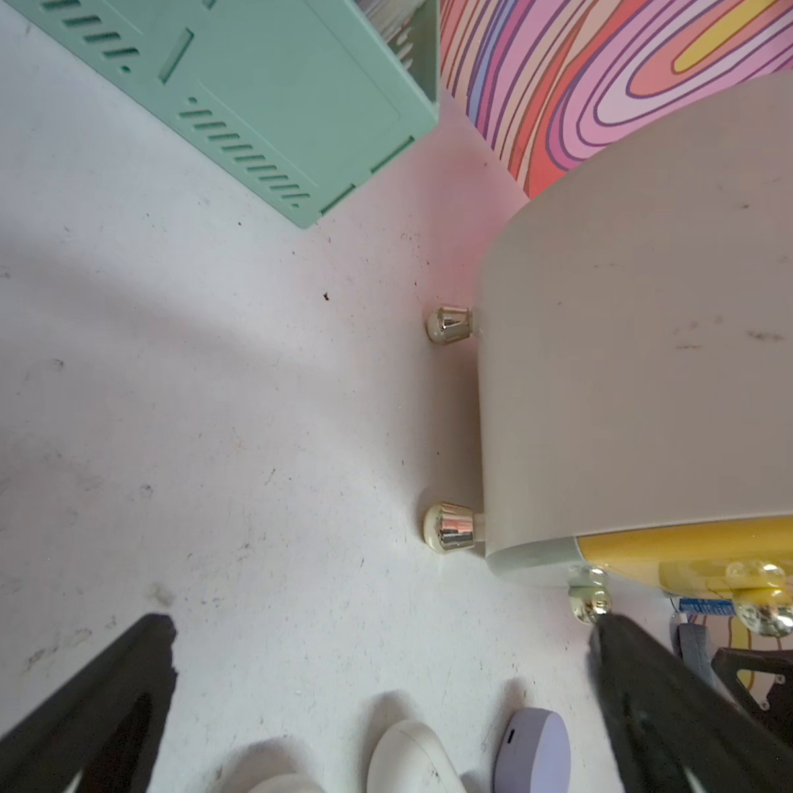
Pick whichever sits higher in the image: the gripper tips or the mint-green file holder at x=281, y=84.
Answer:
The mint-green file holder at x=281, y=84.
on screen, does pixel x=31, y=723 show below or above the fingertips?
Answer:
Below.
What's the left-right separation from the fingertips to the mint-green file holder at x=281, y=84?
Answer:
3.8 centimetres to the left.
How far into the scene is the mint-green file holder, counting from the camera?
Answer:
Roughly 16.9 centimetres.
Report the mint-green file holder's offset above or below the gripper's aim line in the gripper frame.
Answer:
10.9 centimetres up.
